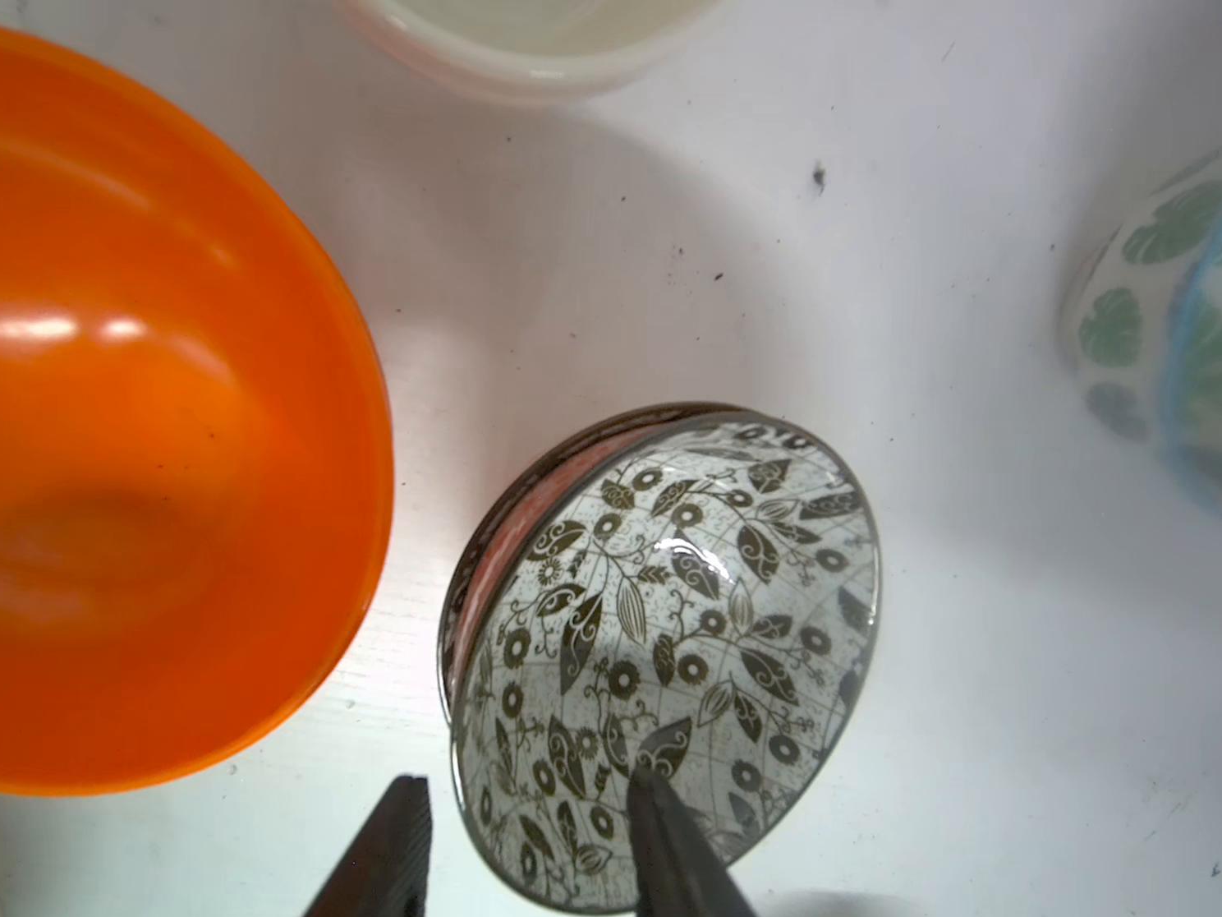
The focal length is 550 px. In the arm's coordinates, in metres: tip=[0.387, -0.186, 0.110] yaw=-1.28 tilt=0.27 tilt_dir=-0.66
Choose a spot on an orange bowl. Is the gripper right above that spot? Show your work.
Orange bowl: pixel (51, 408)
Spot straight below the gripper: (469, 552)
Gap right in the picture ≈ -0.095 m
Gap up in the picture ≈ 0.056 m
Picture right, in the arm's axes = (cos(yaw), sin(yaw)) = (cos(-1.28), sin(-1.28)) = (0.287, -0.958)
Picture up, in the arm's axes = (-sin(yaw), cos(yaw)) = (0.958, 0.287)
Move = gap right × picture right + gap up × picture up = -0.095 × (0.287, -0.958) + 0.056 × (0.958, 0.287) = (0.026, 0.107) m
Target = tip + move = (0.387, -0.186) + (0.026, 0.107) = (0.413, -0.079) m
Distance to move = √(0.026² + 0.107²) = 0.110 m
Lined up (within 0.02 m)? 0.110 ≥ 0.02, so no
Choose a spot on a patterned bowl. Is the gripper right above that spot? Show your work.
Patterned bowl: pixel (675, 614)
Spot straight below the gripper: (469, 552)
Gap right in the picture ≈ 0.061 m
Gap up in the picture ≈ -0.012 m
Picture right, in the arm's axes = (cos(yaw), sin(yaw)) = (cos(-1.28), sin(-1.28)) = (0.287, -0.958)
Picture up, in the arm's axes = (-sin(yaw), cos(yaw)) = (0.958, 0.287)
Move = gap right × picture right + gap up × picture up = 0.061 × (0.287, -0.958) + (-0.012) × (0.958, 0.287) = (0.006, -0.062) m
Target = tip + move = (0.387, -0.186) + (0.006, -0.062) = (0.393, -0.248) m
Distance to move = √(0.006² + (-0.062)²) = 0.062 m
Lined up (within 0.02 m)? 0.062 ≥ 0.02, so no
